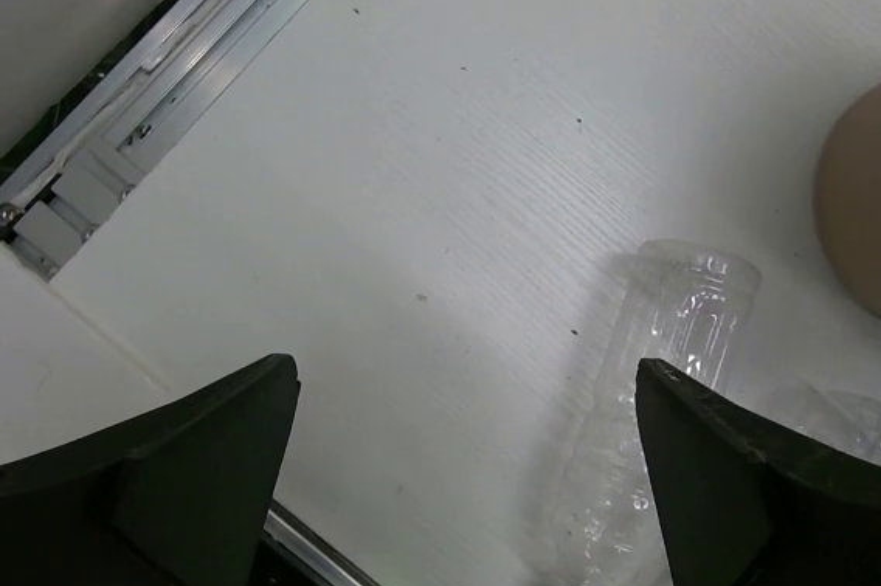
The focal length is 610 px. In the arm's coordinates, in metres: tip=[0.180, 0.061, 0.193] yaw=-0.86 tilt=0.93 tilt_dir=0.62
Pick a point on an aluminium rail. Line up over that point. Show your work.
Aluminium rail: pixel (172, 41)
Going straight down, the gripper lands at: (437, 347)
Offset right in the image ≈ -0.158 m
Offset up in the image ≈ 0.182 m
Image right, in the arm's axes = (cos(yaw), sin(yaw)) = (cos(-0.86), sin(-0.86)) = (0.652, -0.758)
Image up, in the arm's axes = (-sin(yaw), cos(yaw)) = (0.758, 0.652)
Move = offset right * image right + offset up * image up = -0.158 * (0.652, -0.758) + 0.182 * (0.758, 0.652) = (0.035, 0.238) m
Target = tip + move = (0.180, 0.061) + (0.035, 0.238) = (0.215, 0.299) m
Length of the move = sqrt(0.035^2 + 0.238^2) = 0.241 m
Already lined up (within 0.02 m)? 0.241 >= 0.02, so no
